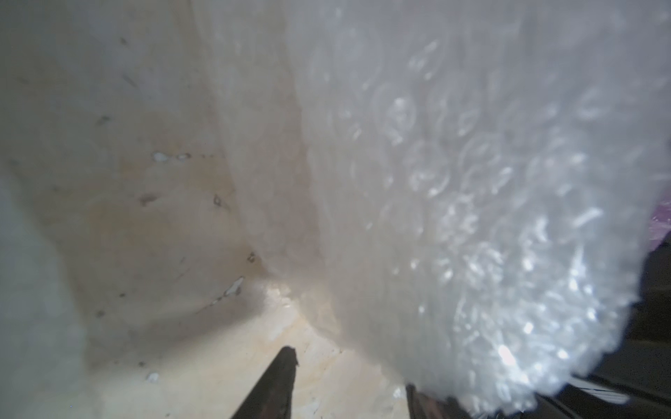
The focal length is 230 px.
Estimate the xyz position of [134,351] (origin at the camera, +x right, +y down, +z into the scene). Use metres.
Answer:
(-0.073, 0.046, 0.083)

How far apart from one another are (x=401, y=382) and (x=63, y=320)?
0.200 meters

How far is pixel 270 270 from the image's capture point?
0.339 feet

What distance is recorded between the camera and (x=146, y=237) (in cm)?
7.7

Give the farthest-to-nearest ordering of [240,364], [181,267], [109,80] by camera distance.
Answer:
[240,364] → [181,267] → [109,80]

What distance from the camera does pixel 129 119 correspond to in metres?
0.069

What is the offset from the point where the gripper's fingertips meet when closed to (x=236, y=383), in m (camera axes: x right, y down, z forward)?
(-0.047, 0.023, 0.012)

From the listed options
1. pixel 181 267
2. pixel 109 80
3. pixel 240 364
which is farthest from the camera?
pixel 240 364

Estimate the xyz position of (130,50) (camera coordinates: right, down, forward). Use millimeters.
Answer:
(-58, -43, 65)

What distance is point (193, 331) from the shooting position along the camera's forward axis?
9.2cm

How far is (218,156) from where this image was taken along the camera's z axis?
0.271 ft

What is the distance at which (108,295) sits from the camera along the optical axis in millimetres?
76

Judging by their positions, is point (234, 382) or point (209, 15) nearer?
point (209, 15)

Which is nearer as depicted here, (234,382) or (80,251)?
(80,251)

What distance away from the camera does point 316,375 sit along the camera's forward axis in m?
0.134

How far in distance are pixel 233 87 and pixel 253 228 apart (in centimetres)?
4.8

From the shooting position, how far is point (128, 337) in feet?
0.267

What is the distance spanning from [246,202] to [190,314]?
0.046m

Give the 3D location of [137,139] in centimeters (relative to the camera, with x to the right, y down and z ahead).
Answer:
(-6.1, -2.1, 7.1)

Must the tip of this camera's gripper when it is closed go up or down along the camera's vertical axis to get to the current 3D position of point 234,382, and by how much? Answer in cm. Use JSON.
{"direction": "down", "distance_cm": 2.2}

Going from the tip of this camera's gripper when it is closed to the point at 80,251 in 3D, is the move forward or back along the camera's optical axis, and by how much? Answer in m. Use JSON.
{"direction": "back", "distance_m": 0.026}

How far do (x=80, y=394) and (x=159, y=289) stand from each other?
0.129 feet

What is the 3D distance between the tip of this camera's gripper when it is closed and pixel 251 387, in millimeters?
54

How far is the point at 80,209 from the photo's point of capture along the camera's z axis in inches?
2.66
